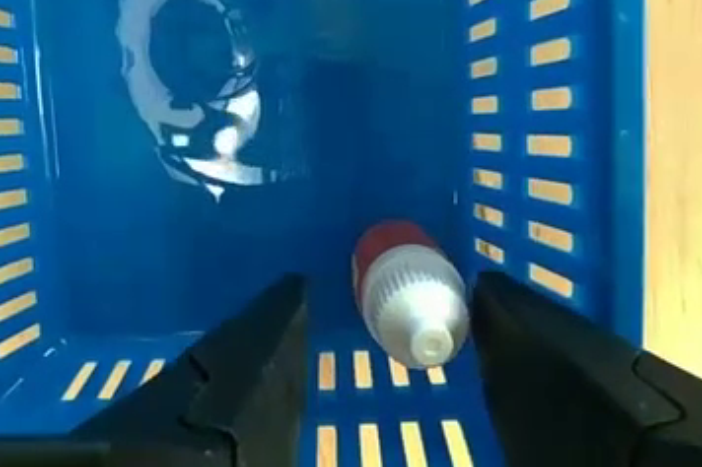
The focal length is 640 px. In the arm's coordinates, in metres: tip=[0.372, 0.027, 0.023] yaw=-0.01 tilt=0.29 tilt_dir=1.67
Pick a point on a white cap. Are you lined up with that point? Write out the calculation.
White cap: at (405, 298)
Where the gripper would land: (405, 305)
Error right in the picture: about -0.001 m
Error up in the picture: about 0.005 m
Picture right, in the arm's axes = (cos(yaw), sin(yaw)) = (cos(-0.01), sin(-0.01)) = (1.000, -0.010)
Picture up, in the arm's axes = (-sin(yaw), cos(yaw)) = (0.010, 1.000)
Move = error right * picture right + error up * picture up = -0.001 * (1.000, -0.010) + 0.005 * (0.010, 1.000) = (-0.001, 0.005) m
New position = tip + move = (0.372, 0.027) + (-0.001, 0.005) = (0.371, 0.032) m
Distance to move = sqrt((-0.001)^2 + 0.005^2) = 0.005 m
Lined up (within 0.02 m)? 0.005 < 0.02, so yes
